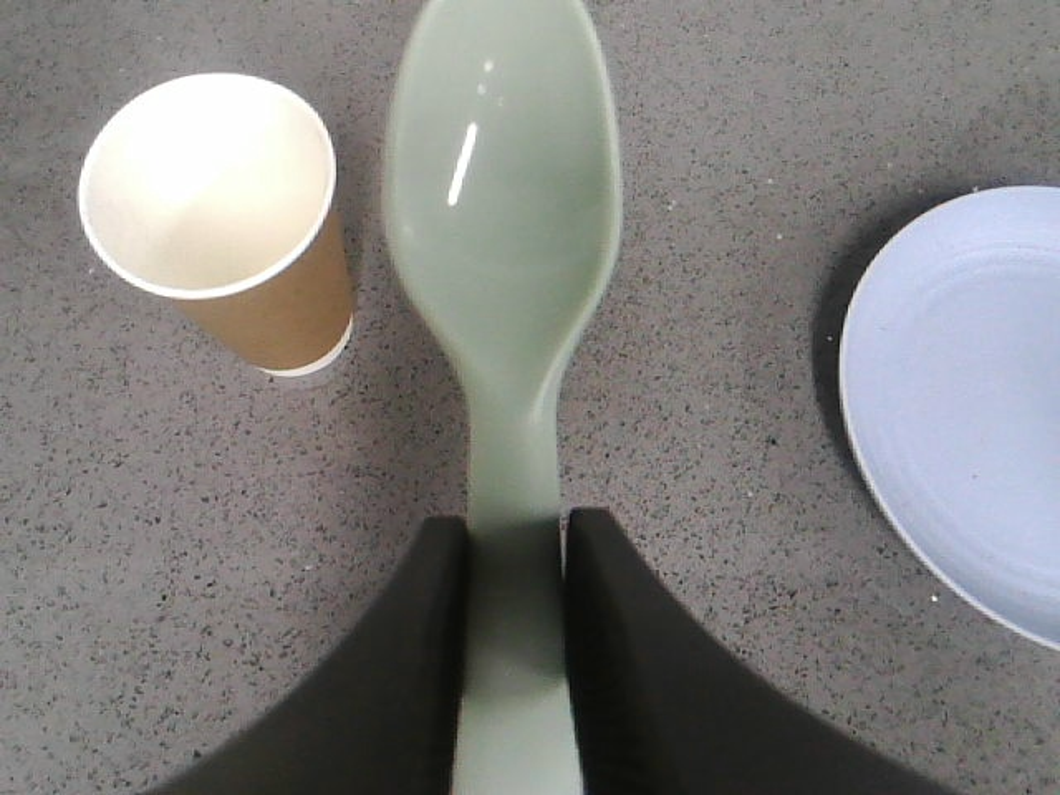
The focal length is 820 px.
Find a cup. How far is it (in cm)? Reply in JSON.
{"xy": [224, 224], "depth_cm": 34.7}
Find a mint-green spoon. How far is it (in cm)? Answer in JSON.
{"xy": [505, 217], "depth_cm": 14.9}
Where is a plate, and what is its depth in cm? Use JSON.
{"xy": [978, 416], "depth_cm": 38.1}
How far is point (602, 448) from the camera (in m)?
0.385
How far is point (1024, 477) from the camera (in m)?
0.373
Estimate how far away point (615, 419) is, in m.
0.389
